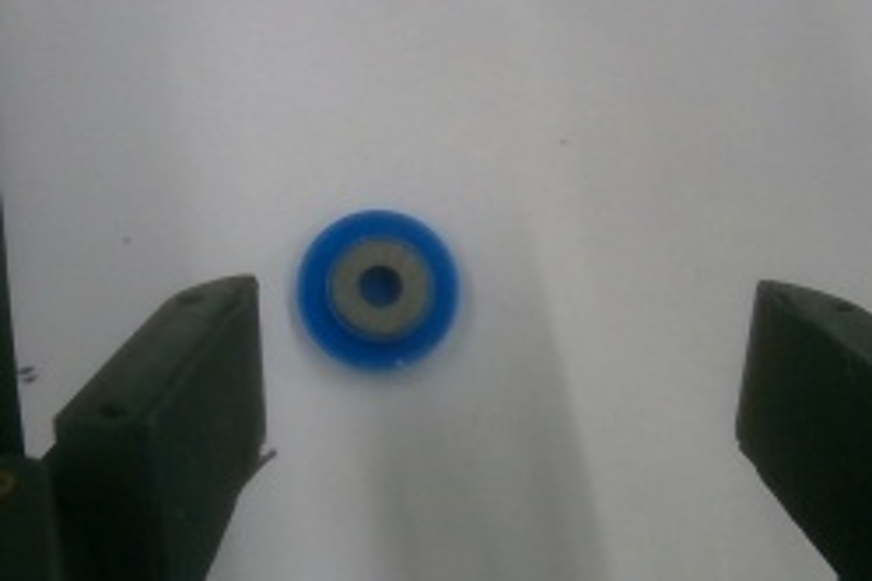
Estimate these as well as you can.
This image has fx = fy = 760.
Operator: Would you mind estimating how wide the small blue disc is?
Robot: 0.029 m
